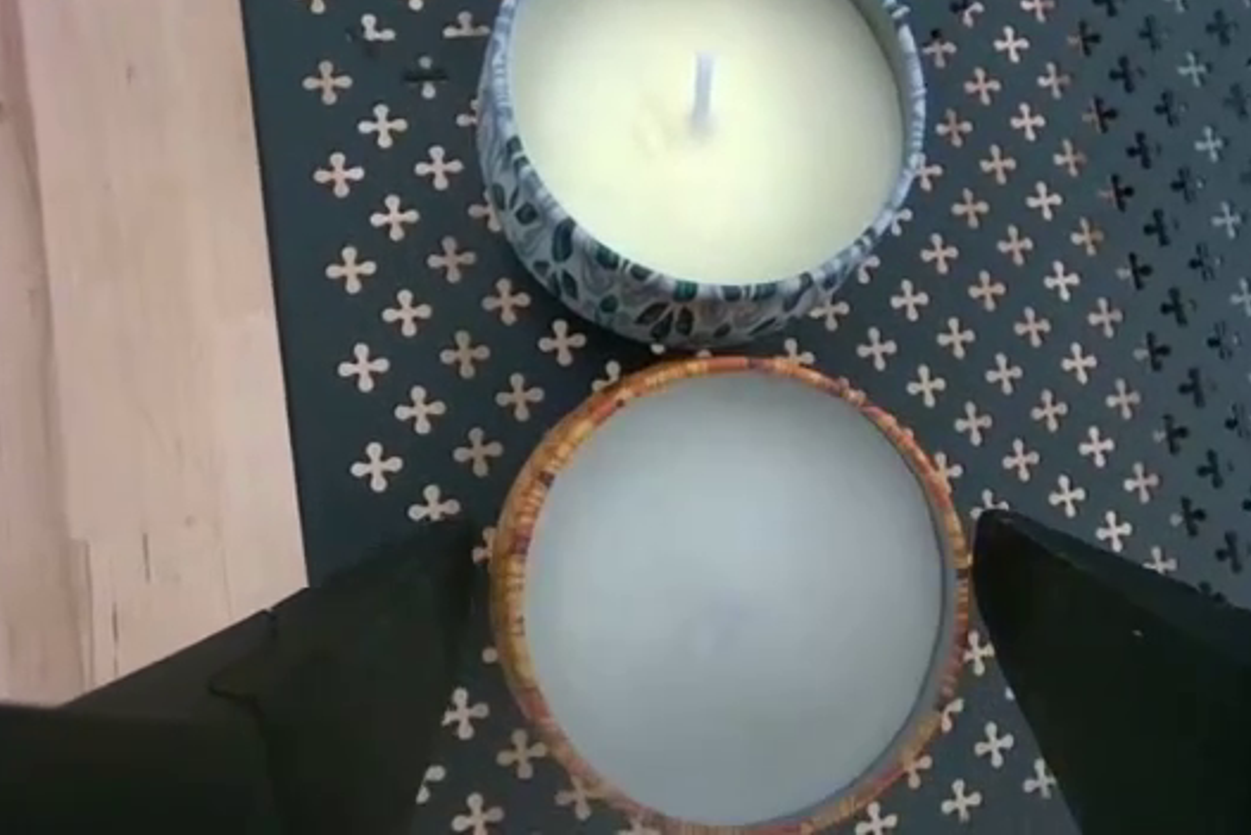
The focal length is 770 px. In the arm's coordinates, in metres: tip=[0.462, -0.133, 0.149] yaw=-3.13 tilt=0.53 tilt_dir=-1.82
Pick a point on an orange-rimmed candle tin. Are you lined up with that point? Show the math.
Orange-rimmed candle tin: pixel (721, 600)
Going straight down, the gripper lands at: (730, 542)
Offset right in the picture ≈ -0.003 m
Offset up in the picture ≈ -0.007 m
Picture right, in the arm's axes = (cos(yaw), sin(yaw)) = (cos(-3.13), sin(-3.13)) = (-1.000, -0.012)
Picture up, in the arm's axes = (-sin(yaw), cos(yaw)) = (0.012, -1.000)
Move = offset right * picture right + offset up * picture up = -0.003 * (-1.000, -0.012) + (-0.007) * (0.012, -1.000) = (0.003, 0.007) m
Goal = tip + move = (0.462, -0.133) + (0.003, 0.007) = (0.465, -0.126) m
Length of the move = sqrt(0.003^2 + 0.007^2) = 0.008 m
Lined up (within 0.02 m)? 0.008 < 0.02, so yes
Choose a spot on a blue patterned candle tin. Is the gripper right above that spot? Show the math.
Blue patterned candle tin: pixel (702, 122)
Going straight down, the gripper lands at: (730, 542)
Offset right in the picture ≈ -0.005 m
Offset up in the picture ≈ 0.056 m
Picture right, in the arm's axes = (cos(yaw), sin(yaw)) = (cos(-3.13), sin(-3.13)) = (-1.000, -0.012)
Picture up, in the arm's axes = (-sin(yaw), cos(yaw)) = (0.012, -1.000)
Move = offset right * picture right + offset up * picture up = -0.005 * (-1.000, -0.012) + 0.056 * (0.012, -1.000) = (0.006, -0.056) m
Goal = tip + move = (0.462, -0.133) + (0.006, -0.056) = (0.468, -0.189) m
Length of the move = sqrt(0.006^2 + (-0.056)^2) = 0.056 m
Lined up (within 0.02 m)? 0.056 >= 0.02, so no
